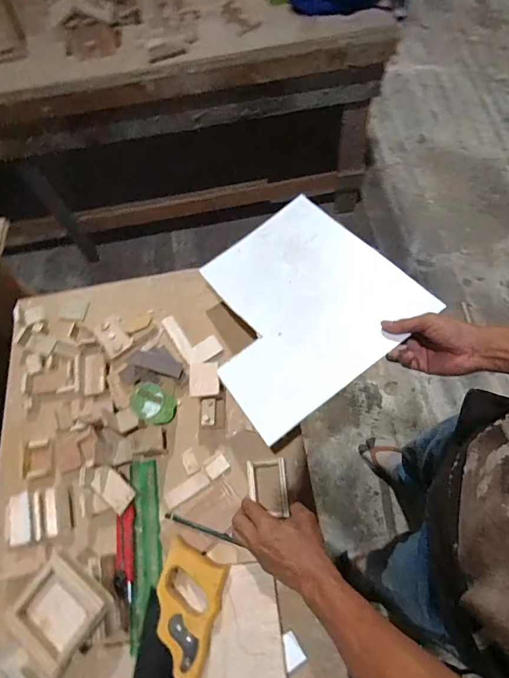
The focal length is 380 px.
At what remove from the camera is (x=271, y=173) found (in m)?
1.61

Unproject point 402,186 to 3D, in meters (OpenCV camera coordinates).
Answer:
(0.716, -0.739, 1.835)

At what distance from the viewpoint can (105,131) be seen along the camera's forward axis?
1.33 metres

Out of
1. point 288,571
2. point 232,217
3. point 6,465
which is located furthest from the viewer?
point 232,217

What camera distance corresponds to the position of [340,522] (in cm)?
124.9

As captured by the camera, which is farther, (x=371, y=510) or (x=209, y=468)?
(x=371, y=510)

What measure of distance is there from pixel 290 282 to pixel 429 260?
120.7 cm

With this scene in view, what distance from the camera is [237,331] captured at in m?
0.71

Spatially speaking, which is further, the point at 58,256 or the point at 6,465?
the point at 58,256

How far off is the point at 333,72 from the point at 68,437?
4.220ft

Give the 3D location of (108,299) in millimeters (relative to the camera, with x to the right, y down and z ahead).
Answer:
(-294, -80, 784)

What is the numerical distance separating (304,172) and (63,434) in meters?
1.40

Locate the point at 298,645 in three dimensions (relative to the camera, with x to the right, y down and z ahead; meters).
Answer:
(0.059, 0.414, 0.520)

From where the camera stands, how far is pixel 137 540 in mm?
591

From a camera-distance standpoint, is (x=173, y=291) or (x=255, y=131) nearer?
(x=173, y=291)

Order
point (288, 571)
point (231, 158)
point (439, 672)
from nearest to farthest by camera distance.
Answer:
1. point (439, 672)
2. point (288, 571)
3. point (231, 158)

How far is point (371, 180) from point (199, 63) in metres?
1.02

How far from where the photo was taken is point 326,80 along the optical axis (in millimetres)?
1237

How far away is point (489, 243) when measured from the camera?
1633 millimetres

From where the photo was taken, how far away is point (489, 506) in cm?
34.9

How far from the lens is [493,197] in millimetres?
1734

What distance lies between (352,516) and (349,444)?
232 millimetres

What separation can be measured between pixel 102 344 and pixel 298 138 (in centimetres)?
113.7
